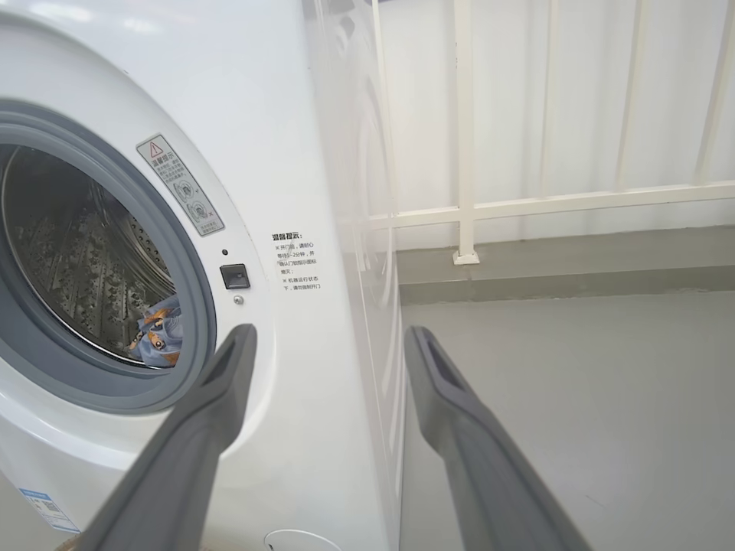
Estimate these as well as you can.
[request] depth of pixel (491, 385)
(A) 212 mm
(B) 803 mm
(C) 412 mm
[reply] (B)
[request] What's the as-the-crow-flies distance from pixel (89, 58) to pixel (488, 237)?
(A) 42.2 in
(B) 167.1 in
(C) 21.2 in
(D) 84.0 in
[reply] (A)
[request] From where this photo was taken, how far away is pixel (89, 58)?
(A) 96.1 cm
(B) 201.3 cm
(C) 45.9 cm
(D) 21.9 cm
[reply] (D)
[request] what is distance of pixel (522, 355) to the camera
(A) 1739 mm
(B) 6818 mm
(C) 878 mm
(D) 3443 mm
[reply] (C)
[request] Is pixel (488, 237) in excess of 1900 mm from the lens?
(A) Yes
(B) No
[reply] (B)
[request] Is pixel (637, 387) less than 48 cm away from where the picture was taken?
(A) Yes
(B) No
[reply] (B)
